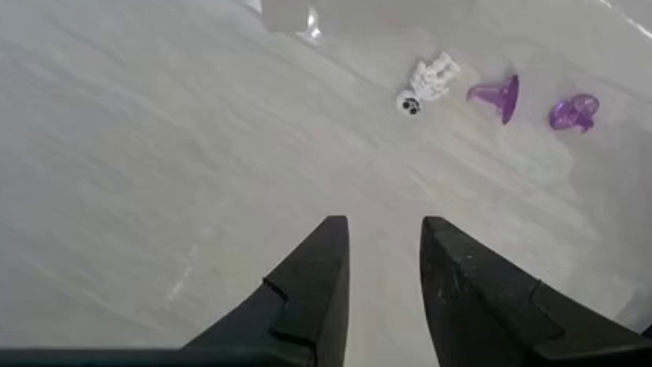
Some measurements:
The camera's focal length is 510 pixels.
What's the z-distance of pixel <601, 206> from the camera in centimeters? Tell me briefly.
It's roughly 25.8 cm from the lens.
Looking at this photo, what's the depth of pixel <52, 5> in centimeters? Tell me briefly.
It's 23.1 cm away.
Which lies at the greater depth: pixel <261, 186> or pixel <256, 317>? Tell me briefly.
Pixel <261, 186>.
Estimate the distance between the camera and pixel <61, 338>. Measure in centimeters. Tell me briefly.
It's 32.4 cm away.
What's the depth to pixel <557, 156> in centimeters? Tell me briefly.
Pixel <557, 156> sits about 24.8 cm away.
Less than 52 cm between the lens and pixel <172, 210>?
yes
what is distance between pixel <261, 186> and pixel <557, 156>
Measure in centimeters. Tell me briefly.
Straight line: 15.1 cm.
